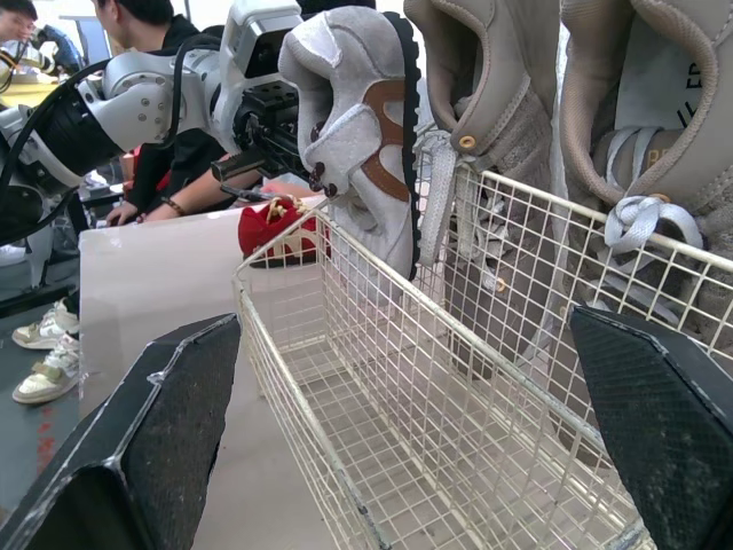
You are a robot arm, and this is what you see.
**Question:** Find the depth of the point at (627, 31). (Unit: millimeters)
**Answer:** 176 millimeters

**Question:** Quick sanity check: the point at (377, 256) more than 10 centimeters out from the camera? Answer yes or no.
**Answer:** yes

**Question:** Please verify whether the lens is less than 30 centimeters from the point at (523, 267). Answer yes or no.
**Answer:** yes

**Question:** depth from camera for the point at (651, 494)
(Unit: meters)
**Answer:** 0.072 meters

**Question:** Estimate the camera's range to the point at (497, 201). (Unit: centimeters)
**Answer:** 25.1 centimeters

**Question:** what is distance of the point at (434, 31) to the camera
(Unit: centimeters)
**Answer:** 25.9 centimeters

